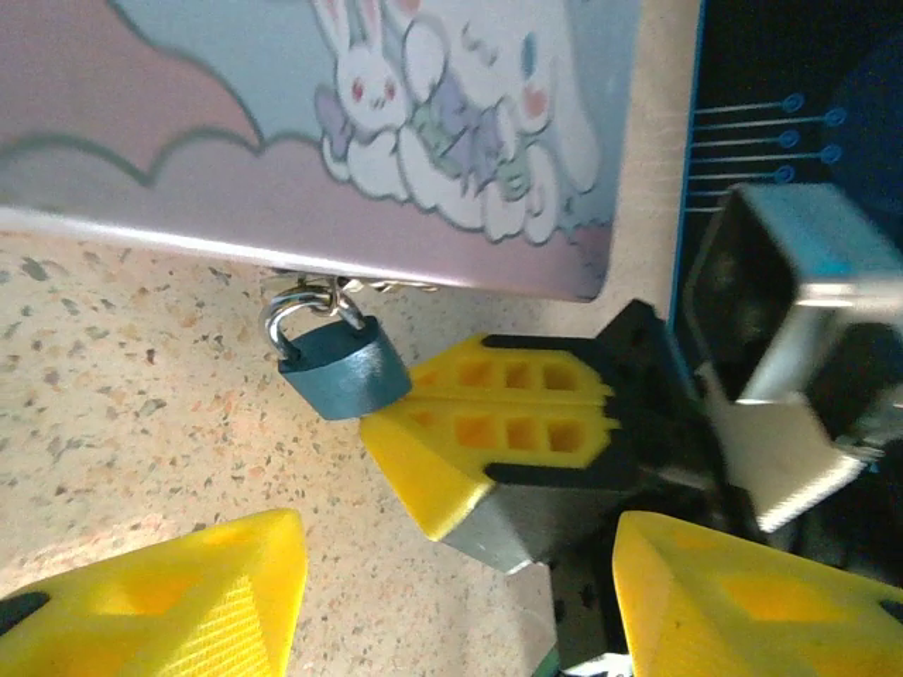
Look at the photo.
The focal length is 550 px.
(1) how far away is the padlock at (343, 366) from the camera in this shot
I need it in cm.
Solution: 12.0 cm
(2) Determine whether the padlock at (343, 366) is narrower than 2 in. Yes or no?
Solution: yes
